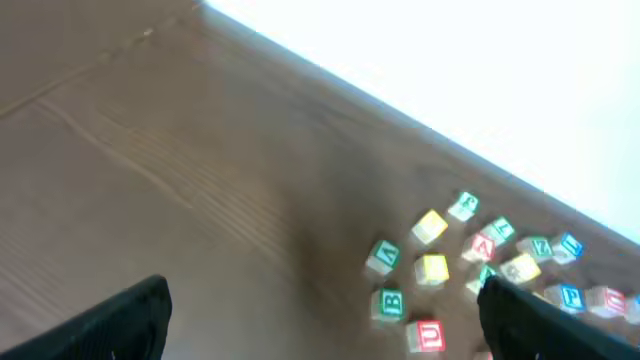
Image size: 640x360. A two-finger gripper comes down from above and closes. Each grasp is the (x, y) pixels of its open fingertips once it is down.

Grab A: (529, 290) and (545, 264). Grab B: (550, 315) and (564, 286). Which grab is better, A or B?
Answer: B

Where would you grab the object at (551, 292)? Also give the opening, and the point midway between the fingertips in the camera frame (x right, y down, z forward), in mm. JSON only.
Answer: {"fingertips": [[551, 280], [562, 321]], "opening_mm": 54, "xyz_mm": [323, 165, 441]}

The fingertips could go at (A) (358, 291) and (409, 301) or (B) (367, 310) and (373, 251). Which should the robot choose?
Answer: A

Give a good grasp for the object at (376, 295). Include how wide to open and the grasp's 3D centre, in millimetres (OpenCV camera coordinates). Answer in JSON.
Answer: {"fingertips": [[373, 335], [398, 285]], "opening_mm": 70, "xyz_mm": [78, 155, 391]}

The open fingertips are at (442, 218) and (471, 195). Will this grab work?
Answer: Yes

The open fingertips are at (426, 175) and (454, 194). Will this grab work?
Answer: No

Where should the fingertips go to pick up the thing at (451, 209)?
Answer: [[445, 198], [474, 219]]

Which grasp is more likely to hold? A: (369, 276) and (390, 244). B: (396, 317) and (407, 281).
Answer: A

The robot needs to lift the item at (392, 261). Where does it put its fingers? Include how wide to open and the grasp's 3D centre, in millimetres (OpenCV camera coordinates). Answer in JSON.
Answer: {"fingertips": [[363, 248], [397, 272]], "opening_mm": 52, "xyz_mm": [76, 103, 422]}

